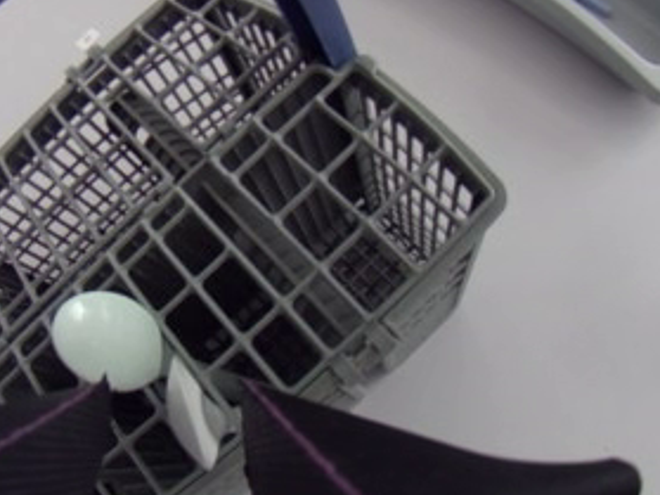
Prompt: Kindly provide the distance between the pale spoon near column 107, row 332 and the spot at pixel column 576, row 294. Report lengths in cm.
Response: 21.4 cm.

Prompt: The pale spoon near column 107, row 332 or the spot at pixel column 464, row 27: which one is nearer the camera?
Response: The pale spoon near column 107, row 332.

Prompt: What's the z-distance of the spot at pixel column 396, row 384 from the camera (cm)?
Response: 24.3 cm.

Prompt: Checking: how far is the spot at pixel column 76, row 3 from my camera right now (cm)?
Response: 37.6 cm.

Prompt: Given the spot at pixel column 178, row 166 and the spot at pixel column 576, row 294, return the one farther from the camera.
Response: The spot at pixel column 576, row 294.

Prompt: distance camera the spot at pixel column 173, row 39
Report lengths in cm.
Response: 18.0 cm.

